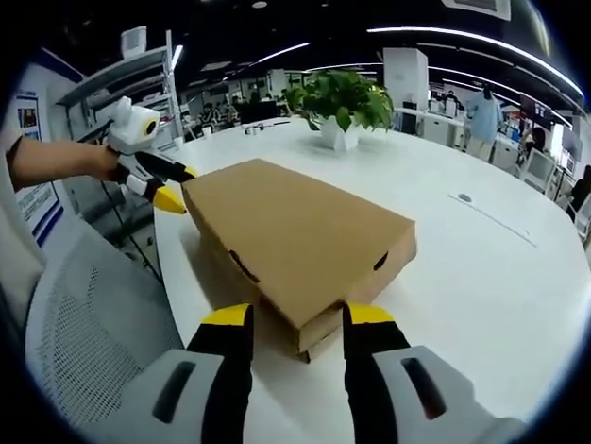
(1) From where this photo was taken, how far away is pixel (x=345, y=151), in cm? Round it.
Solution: 65 cm
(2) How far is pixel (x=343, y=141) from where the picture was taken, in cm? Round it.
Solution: 64 cm
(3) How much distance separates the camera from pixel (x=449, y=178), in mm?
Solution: 448 mm
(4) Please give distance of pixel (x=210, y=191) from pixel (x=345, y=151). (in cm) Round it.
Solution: 55 cm
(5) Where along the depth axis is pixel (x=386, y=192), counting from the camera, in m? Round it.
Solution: 0.40 m
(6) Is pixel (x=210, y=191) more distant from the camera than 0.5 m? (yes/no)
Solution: no
